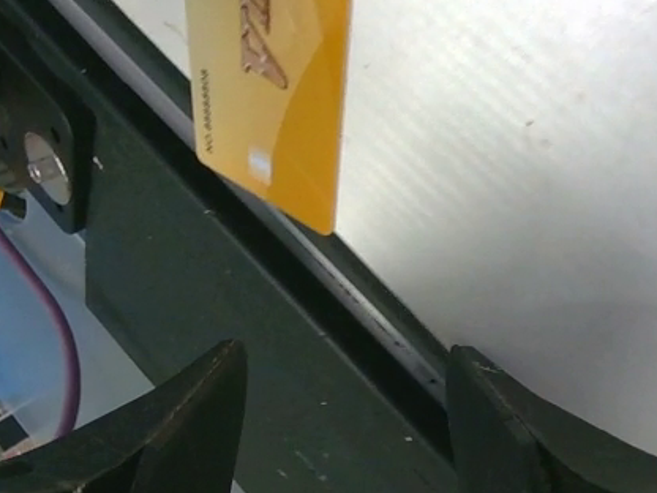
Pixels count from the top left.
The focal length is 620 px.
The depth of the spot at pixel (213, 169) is 21 centimetres.
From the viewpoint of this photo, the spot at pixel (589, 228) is 11 centimetres away.
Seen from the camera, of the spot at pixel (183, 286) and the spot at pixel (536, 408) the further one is the spot at pixel (183, 286).
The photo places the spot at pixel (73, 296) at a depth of 33 centimetres.
